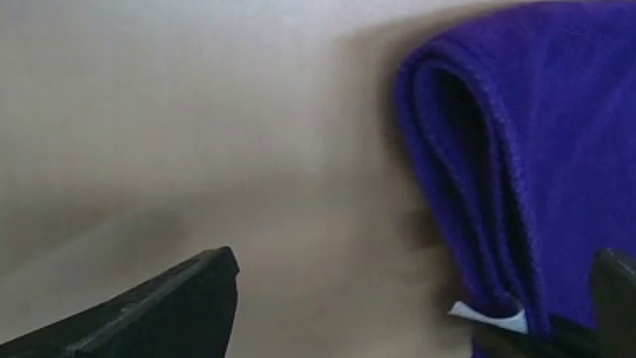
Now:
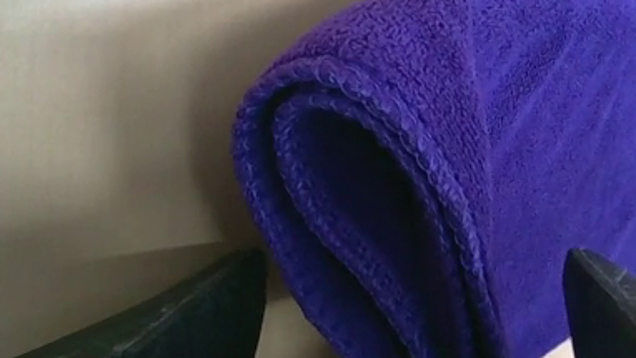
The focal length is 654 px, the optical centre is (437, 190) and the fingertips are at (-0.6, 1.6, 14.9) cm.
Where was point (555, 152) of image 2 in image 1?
out of view
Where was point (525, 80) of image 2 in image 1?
[611, 76]
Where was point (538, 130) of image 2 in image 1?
[628, 114]
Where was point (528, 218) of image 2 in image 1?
[622, 184]
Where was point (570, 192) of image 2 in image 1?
out of view
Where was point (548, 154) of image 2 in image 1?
out of view
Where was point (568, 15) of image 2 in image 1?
out of view
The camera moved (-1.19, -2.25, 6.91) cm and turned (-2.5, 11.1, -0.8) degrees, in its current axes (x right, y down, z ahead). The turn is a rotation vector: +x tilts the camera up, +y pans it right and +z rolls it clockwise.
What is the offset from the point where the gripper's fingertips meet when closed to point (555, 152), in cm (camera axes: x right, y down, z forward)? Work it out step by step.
Match in image 1: out of view, so can't triangulate
Depth: about 22.4 cm
Right of the camera = (x - centre x) * depth / focal length = (555 - 437) * 22.4 / 654 = 4.0 cm
Down from the camera = (y - centre y) * depth / focal length = (152 - 190) * 22.4 / 654 = -1.3 cm
From the fingertips = (right, down, depth) - fingertips = (4.0, -1.3, 22.4) - (-0.6, 1.6, 14.9) = (4.6, -2.9, 7.5) cm
If I closed now, would that point be between the fingertips? no
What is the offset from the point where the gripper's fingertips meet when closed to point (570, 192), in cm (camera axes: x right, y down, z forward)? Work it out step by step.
Match in image 1: out of view, so can't triangulate
Depth: about 24.6 cm
Right of the camera = (x - centre x) * depth / focal length = (570 - 437) * 24.6 / 654 = 5.0 cm
Down from the camera = (y - centre y) * depth / focal length = (192 - 190) * 24.6 / 654 = 0.1 cm
From the fingertips = (right, down, depth) - fingertips = (5.0, 0.1, 24.6) - (-0.6, 1.6, 14.9) = (5.6, -1.5, 9.7) cm
If I closed now, would that point be between the fingertips? no
